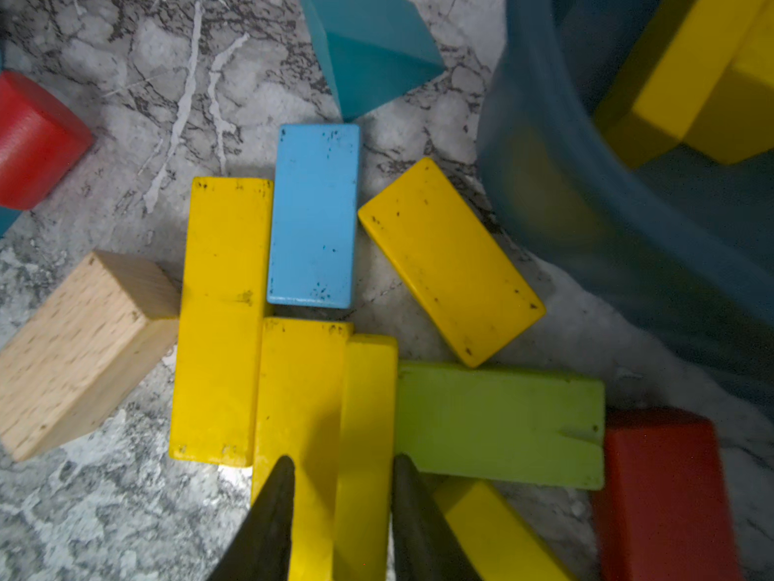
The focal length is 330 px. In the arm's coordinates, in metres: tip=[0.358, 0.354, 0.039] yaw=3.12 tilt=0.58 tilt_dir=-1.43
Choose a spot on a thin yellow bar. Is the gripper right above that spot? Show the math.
Thin yellow bar: pixel (365, 411)
Where the gripper would land: (344, 477)
Offset right in the picture ~ 0.006 m
Offset up in the picture ~ 0.018 m
Picture right, in the arm's axes = (cos(yaw), sin(yaw)) = (cos(3.12), sin(3.12)) = (-1.000, 0.022)
Picture up, in the arm's axes = (-sin(yaw), cos(yaw)) = (-0.022, -1.000)
Move = offset right * picture right + offset up * picture up = 0.006 * (-1.000, 0.022) + 0.018 * (-0.022, -1.000) = (-0.006, -0.018) m
Goal = tip + move = (0.358, 0.354) + (-0.006, -0.018) = (0.352, 0.336) m
Length of the move = sqrt((-0.006)**2 + (-0.018)**2) = 0.019 m
Lined up (within 0.02 m)? 0.019 < 0.02, so yes
